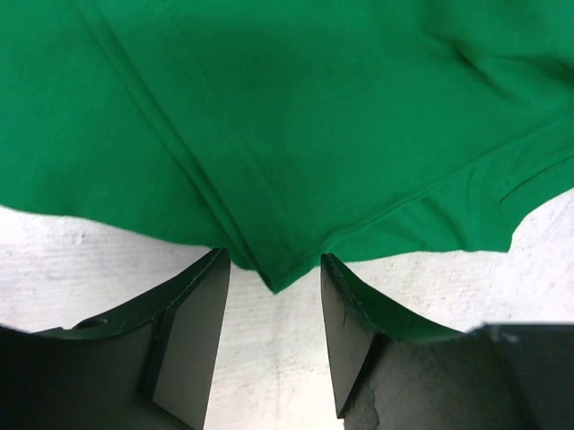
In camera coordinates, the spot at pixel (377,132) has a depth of 17 cm.
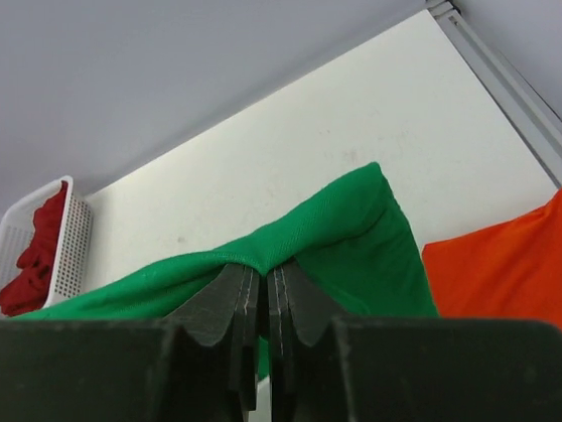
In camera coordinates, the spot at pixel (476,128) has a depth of 62 cm.
